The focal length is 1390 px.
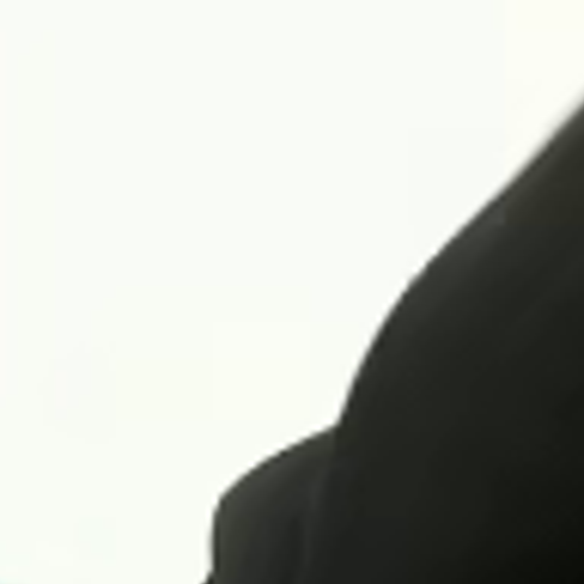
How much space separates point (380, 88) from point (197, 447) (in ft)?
0.50

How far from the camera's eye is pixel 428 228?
0.49 meters

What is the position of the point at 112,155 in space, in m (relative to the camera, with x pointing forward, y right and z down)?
(0.573, -0.073, -0.055)

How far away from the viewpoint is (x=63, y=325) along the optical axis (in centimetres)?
58.1

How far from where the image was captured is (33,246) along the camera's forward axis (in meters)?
0.59

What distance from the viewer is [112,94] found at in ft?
1.89

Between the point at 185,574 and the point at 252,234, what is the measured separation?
0.14 metres

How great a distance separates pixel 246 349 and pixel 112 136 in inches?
4.32

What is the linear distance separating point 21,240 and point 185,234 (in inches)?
3.41

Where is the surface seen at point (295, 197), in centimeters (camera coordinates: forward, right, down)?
(52.4, 0.1, -3.5)

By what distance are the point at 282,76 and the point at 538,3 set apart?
0.10 metres

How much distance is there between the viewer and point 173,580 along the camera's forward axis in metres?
0.54

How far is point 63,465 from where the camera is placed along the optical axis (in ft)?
1.89

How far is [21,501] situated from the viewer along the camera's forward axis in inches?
23.10

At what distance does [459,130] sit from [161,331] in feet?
0.48

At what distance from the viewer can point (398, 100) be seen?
505 mm

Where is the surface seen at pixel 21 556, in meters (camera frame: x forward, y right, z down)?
(0.585, -0.114, 0.112)

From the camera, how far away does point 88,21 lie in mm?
584
